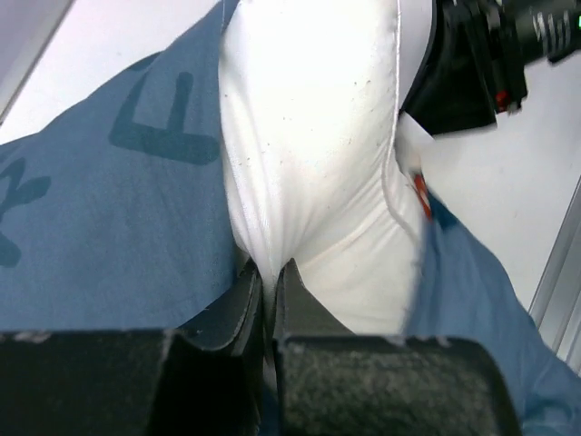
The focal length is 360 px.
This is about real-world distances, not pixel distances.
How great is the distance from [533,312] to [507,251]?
7.7 cm

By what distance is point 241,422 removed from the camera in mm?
71

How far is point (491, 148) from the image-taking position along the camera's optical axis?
17.84 inches

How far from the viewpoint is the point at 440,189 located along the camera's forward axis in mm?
444

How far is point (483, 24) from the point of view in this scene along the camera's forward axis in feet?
0.794

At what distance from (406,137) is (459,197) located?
0.528 ft

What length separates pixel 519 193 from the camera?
0.447 m

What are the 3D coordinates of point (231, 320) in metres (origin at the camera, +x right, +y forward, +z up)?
(-0.014, 0.083, -0.023)

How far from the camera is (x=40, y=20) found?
47.1 centimetres

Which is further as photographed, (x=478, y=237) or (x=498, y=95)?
(x=478, y=237)

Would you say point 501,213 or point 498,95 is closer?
point 498,95

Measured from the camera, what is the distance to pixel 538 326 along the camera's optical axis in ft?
1.393

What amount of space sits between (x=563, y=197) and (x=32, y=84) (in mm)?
697

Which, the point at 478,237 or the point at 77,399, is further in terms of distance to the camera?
the point at 478,237

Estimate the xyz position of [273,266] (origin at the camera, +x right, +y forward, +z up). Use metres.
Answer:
(-0.006, 0.127, -0.016)

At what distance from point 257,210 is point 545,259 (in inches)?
17.41

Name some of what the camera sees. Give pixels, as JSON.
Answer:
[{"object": "pillowcase", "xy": [110, 200]}]

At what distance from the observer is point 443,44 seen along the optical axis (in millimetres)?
265
